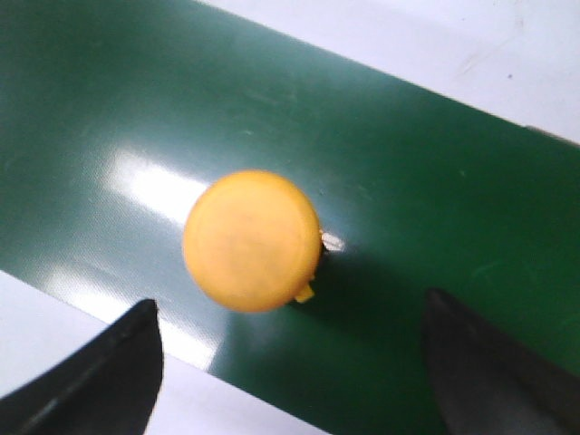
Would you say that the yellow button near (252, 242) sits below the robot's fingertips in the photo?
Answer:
no
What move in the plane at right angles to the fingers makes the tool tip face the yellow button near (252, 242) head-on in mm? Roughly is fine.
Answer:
left 11, up 28
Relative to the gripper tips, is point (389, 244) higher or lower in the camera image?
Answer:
higher
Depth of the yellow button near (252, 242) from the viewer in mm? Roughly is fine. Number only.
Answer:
101
